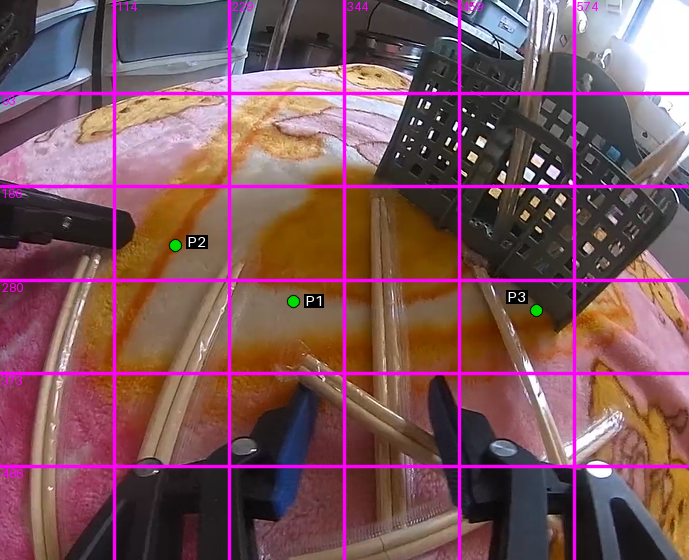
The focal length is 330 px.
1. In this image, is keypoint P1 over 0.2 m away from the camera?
No.
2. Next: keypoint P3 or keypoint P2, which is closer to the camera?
Keypoint P2.
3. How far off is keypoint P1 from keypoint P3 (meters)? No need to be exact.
0.16 m.
